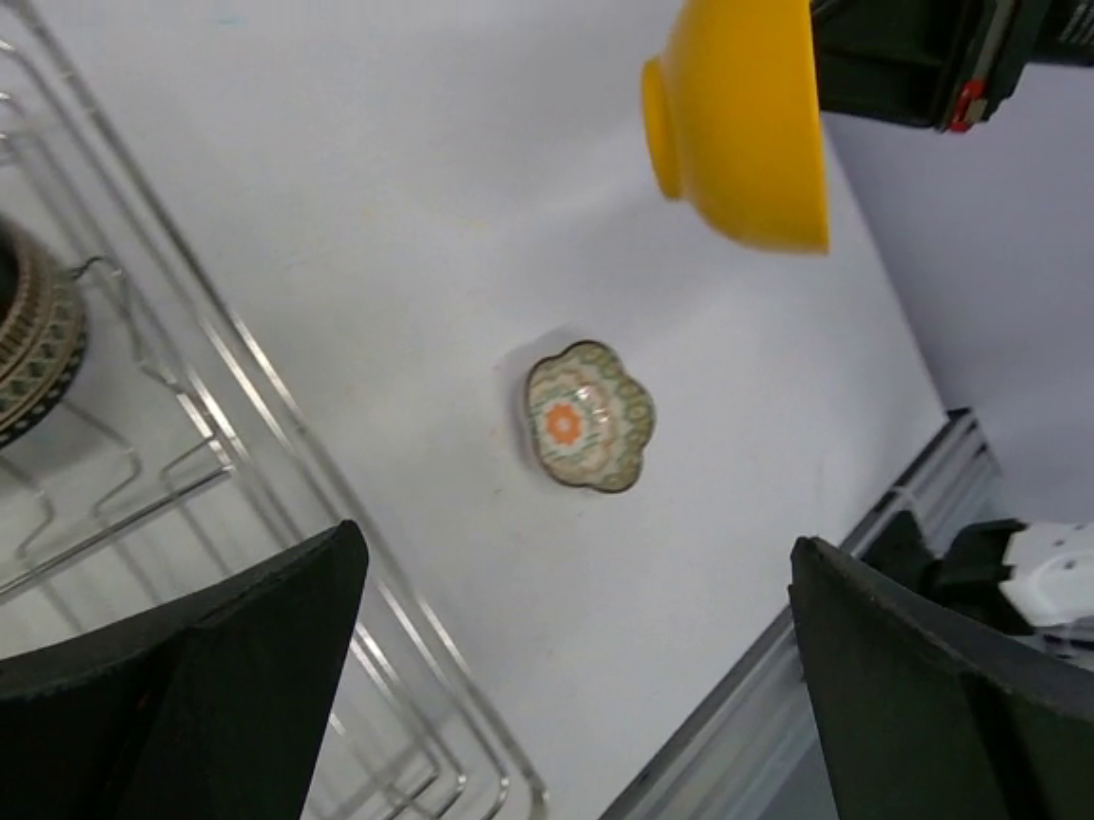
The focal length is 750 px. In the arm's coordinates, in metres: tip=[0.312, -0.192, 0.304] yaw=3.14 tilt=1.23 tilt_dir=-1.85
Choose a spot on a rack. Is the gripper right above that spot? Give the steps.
Rack: at (179, 465)
Spot straight below the gripper: (246, 603)
Error right in the picture ≈ -0.039 m
Error up in the picture ≈ 0.065 m
Picture right, in the arm's axes = (cos(yaw), sin(yaw)) = (cos(3.14), sin(3.14)) = (-1.000, 0.002)
Picture up, in the arm's axes = (-sin(yaw), cos(yaw)) = (-0.002, -1.000)
Move = error right × picture right + error up × picture up = -0.039 × (-1.000, 0.002) + 0.065 × (-0.002, -1.000) = (0.039, -0.065) m
Target = tip + move = (0.312, -0.192) + (0.039, -0.065) = (0.351, -0.257) m
Length of the move = √(0.039² + (-0.065)²) = 0.076 m
Lined up (within 0.02 m)? 0.076 ≥ 0.02, so no
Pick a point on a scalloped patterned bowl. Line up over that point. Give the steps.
Scalloped patterned bowl: at (589, 409)
Spot straight below the gripper: (246, 603)
Error right in the picture ≈ 0.196 m
Error up in the picture ≈ 0.138 m
Picture right, in the arm's axes = (cos(yaw), sin(yaw)) = (cos(3.14), sin(3.14)) = (-1.000, 0.002)
Picture up, in the arm's axes = (-sin(yaw), cos(yaw)) = (-0.002, -1.000)
Move = error right × picture right + error up × picture up = 0.196 × (-1.000, 0.002) + 0.138 × (-0.002, -1.000) = (-0.196, -0.138) m
Target = tip + move = (0.312, -0.192) + (-0.196, -0.138) = (0.116, -0.330) m
Length of the move = √((-0.196)² + (-0.138)²) = 0.240 m
Lined up already (within 0.02 m)? 0.240 ≥ 0.02, so no
